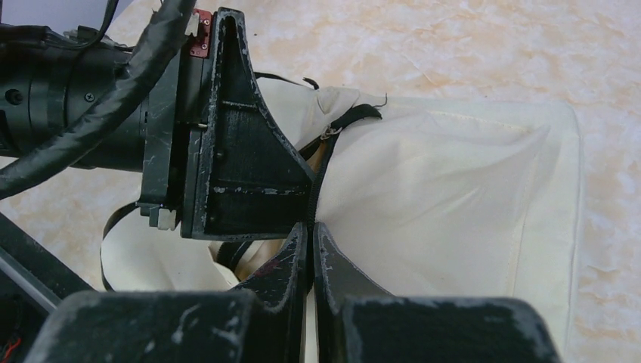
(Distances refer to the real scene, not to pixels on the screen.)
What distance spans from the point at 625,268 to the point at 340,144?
33.9cm

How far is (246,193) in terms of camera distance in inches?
6.13

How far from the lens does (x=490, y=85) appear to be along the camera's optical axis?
427mm

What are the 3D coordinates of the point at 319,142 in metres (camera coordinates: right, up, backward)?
(-0.001, 0.027, -0.216)

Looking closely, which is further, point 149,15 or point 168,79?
point 149,15

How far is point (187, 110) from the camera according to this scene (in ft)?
0.456

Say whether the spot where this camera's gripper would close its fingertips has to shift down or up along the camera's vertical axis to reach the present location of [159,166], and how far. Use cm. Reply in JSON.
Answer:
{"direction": "up", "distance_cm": 2.7}

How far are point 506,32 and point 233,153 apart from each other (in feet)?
1.550

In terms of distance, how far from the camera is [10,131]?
0.430ft

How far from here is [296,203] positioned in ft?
0.548

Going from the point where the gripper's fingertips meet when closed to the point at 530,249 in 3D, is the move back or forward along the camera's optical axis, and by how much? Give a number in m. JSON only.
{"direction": "forward", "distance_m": 0.059}

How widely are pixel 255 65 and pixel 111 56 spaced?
38.2 cm

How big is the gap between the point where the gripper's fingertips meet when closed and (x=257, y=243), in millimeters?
97

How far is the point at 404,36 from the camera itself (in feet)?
1.567

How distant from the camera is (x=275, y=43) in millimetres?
510

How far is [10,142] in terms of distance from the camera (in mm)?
134

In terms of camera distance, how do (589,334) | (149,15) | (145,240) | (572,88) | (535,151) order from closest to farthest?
(535,151)
(145,240)
(589,334)
(572,88)
(149,15)

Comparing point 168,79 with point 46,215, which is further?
point 46,215

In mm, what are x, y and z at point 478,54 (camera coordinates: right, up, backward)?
(218, 179, -447)

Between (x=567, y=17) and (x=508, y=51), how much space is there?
0.329 feet

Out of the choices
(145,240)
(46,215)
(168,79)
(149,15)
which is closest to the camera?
(168,79)

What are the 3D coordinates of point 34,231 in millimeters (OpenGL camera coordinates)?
(-398, -67, -449)

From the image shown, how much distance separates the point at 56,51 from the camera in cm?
13.3

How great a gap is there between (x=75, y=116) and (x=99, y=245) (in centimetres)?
36.8

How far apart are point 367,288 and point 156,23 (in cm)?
11.5

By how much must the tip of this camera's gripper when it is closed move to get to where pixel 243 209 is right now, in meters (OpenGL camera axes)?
(-0.033, 0.008, -0.007)

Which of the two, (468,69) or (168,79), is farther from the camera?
(468,69)
